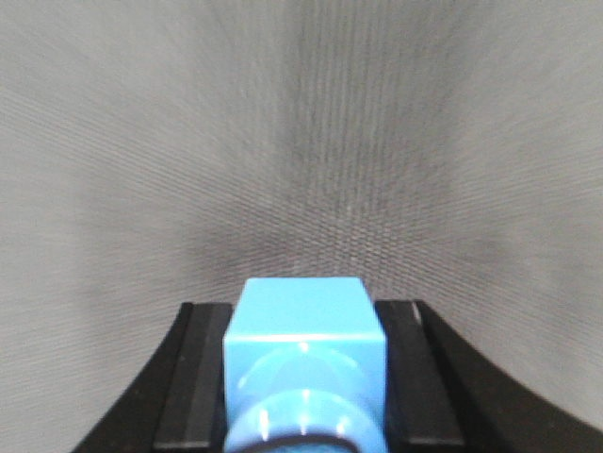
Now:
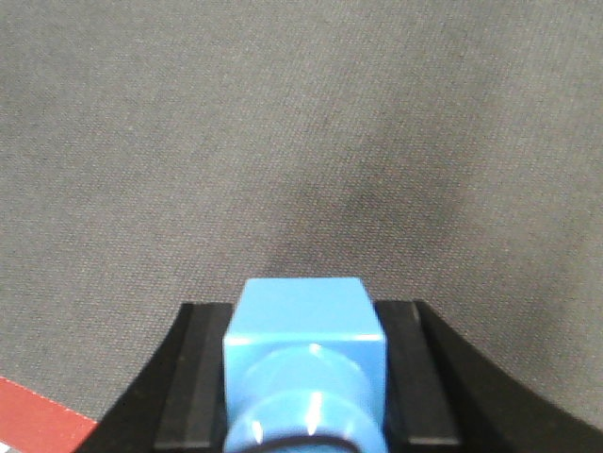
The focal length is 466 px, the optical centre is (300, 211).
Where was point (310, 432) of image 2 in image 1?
moved
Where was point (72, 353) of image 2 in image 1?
out of view
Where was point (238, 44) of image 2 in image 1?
out of view
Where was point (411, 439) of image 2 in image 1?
on the gripper
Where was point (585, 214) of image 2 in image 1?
[248, 224]
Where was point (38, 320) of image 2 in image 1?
out of view
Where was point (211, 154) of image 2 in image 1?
out of view
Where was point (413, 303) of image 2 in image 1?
on the gripper
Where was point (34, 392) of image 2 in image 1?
out of view
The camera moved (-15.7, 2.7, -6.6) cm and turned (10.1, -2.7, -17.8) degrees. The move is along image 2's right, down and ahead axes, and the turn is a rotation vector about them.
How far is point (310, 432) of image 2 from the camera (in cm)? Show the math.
Match in image 1: it moved, so can't triangulate
Depth ≈ 7.1 cm
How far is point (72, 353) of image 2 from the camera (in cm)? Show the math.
Match in image 1: out of view, so can't triangulate
Depth ≈ 23.5 cm
